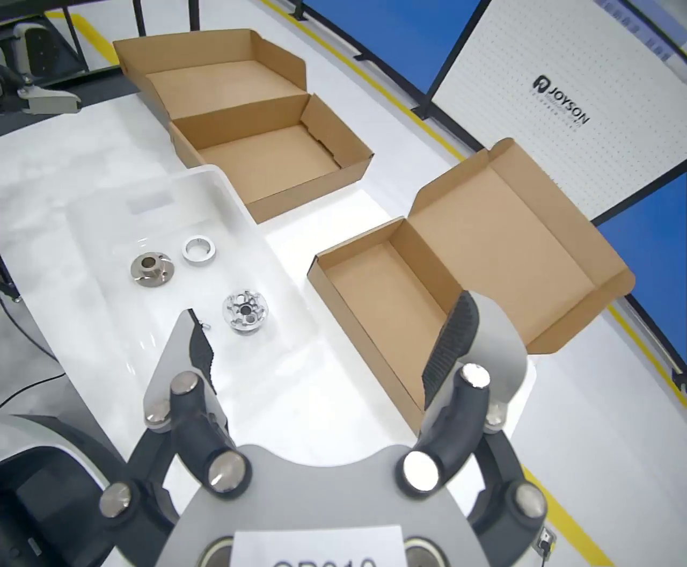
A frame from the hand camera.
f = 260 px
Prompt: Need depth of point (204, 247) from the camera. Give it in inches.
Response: 16.0 in or so.

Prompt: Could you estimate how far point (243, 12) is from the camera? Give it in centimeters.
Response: Looks like 162.9 cm.

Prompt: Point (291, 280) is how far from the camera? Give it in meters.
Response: 0.339 m or so.

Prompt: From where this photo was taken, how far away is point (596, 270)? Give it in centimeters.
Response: It's 41.8 cm away.

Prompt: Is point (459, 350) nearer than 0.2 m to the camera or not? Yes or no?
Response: yes

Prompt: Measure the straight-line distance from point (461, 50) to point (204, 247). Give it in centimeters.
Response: Estimated: 177.1 cm.

